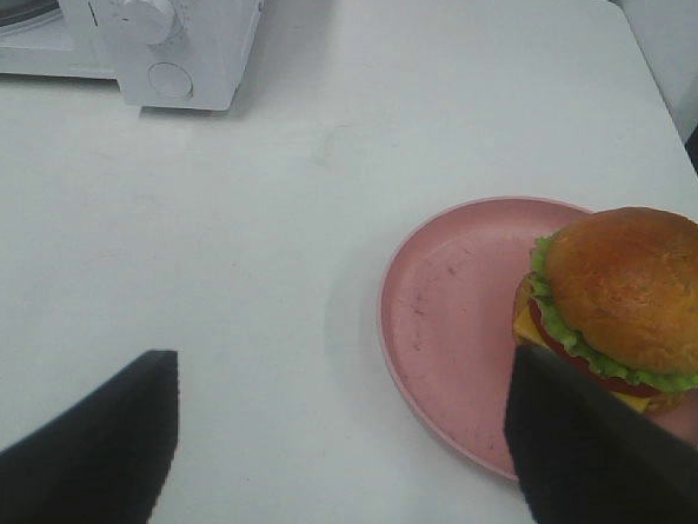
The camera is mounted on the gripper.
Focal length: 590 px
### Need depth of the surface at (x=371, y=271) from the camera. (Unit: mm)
About 426 mm.

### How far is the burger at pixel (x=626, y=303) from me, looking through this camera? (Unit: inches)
Approximately 12.1 in.

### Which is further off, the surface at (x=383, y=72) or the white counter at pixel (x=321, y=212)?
My answer is the surface at (x=383, y=72).

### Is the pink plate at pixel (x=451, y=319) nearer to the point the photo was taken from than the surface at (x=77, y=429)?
No.

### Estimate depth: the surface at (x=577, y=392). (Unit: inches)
3.8 in, roughly.

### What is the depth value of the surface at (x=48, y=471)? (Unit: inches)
About 2.9 in.

